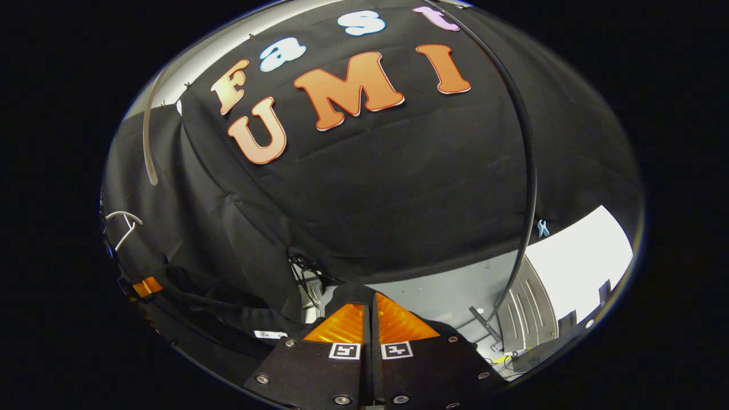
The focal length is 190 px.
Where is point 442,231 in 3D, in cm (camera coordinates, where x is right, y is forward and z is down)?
(42.6, 94.0, 14.0)

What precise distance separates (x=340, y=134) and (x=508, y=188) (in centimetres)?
92.3

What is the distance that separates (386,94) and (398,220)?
2.217ft

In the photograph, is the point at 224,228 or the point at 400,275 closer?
the point at 224,228

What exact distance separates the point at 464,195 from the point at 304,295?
133.5 cm

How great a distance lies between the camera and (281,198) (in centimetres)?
90.8

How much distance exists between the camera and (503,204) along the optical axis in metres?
0.814

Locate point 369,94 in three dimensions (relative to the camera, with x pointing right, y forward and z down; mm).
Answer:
(15, 588, -521)

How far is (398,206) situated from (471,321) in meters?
0.868

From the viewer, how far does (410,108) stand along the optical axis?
61.5 centimetres

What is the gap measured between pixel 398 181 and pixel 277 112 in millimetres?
666

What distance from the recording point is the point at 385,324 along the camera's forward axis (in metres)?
0.095

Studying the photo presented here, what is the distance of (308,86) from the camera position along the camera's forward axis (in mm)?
564

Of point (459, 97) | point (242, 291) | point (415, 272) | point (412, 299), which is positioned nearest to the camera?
point (459, 97)

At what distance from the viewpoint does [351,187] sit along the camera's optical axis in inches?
32.74

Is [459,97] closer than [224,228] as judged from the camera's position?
Yes

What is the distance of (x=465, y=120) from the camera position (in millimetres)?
617

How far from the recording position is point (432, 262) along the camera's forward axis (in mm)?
1084

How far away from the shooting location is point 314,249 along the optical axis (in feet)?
3.683

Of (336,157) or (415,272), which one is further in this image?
(415,272)

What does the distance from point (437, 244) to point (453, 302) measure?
0.432m

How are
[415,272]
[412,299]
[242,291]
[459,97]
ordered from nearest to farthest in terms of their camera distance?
[459,97] < [242,291] < [412,299] < [415,272]

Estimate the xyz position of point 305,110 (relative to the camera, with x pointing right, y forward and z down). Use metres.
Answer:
(-0.254, 0.630, -0.476)
